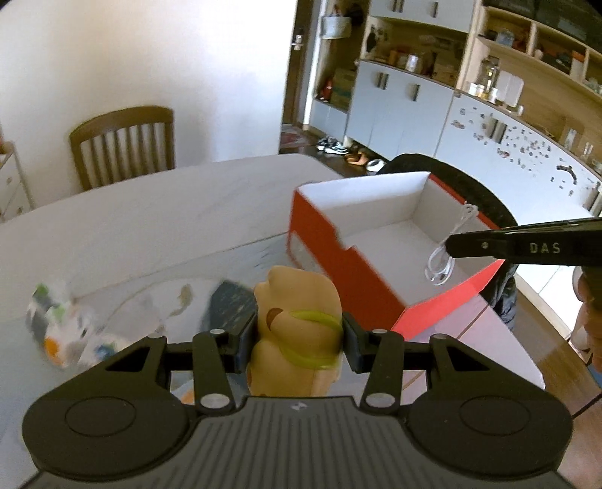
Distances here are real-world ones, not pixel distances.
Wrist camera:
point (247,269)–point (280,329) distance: 10 inches
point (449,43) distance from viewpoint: 58 inches
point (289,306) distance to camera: 5 inches
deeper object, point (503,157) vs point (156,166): Point (503,157)
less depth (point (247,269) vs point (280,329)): Point (280,329)
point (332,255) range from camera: 12 inches
